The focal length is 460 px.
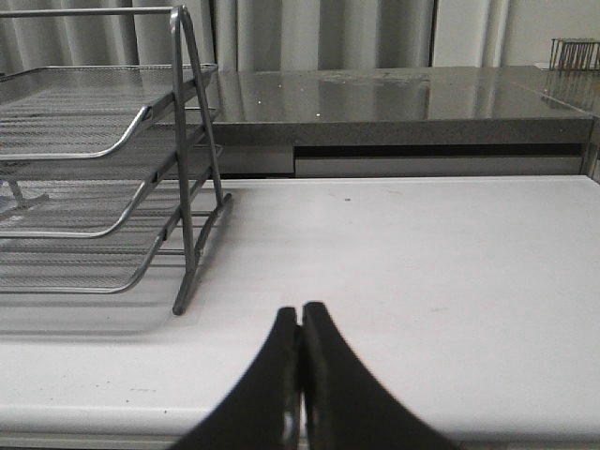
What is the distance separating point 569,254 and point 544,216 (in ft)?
0.332

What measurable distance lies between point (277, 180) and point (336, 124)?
0.130m

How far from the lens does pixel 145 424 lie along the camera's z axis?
332 millimetres

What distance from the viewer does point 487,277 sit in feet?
1.577

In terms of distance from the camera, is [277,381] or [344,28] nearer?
[277,381]

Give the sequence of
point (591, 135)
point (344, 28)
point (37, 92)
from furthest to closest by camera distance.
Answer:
point (344, 28) → point (591, 135) → point (37, 92)

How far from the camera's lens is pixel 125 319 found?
0.431 metres

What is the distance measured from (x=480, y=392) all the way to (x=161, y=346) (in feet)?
0.843

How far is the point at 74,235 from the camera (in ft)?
1.212

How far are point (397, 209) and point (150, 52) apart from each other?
94.2 cm

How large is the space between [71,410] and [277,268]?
0.235m

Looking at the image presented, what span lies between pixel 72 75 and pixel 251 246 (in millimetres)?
364

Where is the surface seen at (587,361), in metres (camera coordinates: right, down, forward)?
(0.230, 0.117, 0.369)

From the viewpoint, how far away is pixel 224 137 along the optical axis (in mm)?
731

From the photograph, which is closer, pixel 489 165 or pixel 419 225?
pixel 419 225

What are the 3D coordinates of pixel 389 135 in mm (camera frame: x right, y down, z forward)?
(143, -122, 713)

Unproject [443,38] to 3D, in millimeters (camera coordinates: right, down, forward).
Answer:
(375, -448, 1188)

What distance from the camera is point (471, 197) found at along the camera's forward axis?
66.6 centimetres

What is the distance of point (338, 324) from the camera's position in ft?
1.365

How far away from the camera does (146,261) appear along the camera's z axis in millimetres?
409

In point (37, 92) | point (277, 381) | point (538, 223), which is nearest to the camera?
point (277, 381)

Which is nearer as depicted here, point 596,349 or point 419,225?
point 596,349

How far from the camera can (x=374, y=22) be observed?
46.48 inches
